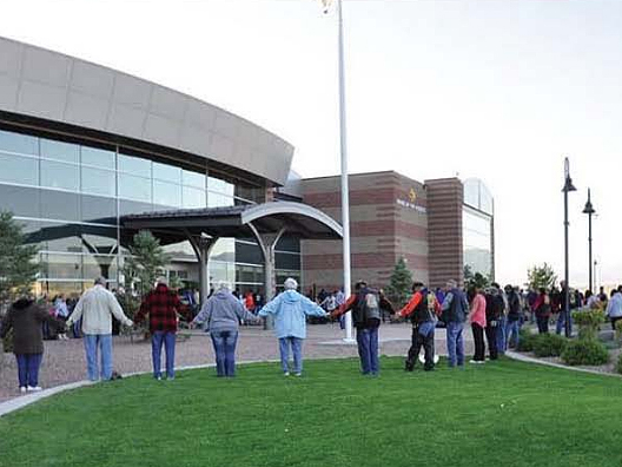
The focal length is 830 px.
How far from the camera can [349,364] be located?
1580 centimetres

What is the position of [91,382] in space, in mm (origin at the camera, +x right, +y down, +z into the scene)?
(-3522, 2390, 13143)

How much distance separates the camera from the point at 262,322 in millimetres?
35068

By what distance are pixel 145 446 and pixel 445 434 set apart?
8.90ft

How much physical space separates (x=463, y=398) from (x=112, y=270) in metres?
23.2

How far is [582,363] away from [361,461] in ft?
34.7

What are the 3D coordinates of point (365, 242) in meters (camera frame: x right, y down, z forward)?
(3.27, 0.53, 49.84)

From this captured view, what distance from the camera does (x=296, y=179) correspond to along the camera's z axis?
168 ft

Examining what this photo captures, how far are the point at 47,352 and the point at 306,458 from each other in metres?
14.6

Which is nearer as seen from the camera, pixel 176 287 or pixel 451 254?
pixel 176 287

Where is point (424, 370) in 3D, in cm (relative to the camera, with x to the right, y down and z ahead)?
(195, 236, 1432)

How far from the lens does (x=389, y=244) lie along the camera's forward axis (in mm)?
49180

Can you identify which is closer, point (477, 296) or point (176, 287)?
point (477, 296)

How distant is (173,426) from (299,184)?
4292cm

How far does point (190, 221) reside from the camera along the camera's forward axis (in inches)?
1179

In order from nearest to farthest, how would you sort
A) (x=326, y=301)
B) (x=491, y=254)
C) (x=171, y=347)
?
(x=171, y=347), (x=326, y=301), (x=491, y=254)

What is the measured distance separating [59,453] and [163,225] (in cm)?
2372

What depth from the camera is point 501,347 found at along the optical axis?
1822 cm

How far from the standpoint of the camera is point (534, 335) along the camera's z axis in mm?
19126

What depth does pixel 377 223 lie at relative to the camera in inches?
1952

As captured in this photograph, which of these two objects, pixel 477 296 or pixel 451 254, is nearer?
pixel 477 296

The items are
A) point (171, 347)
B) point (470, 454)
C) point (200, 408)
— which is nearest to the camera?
point (470, 454)

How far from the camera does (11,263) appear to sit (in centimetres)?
2096
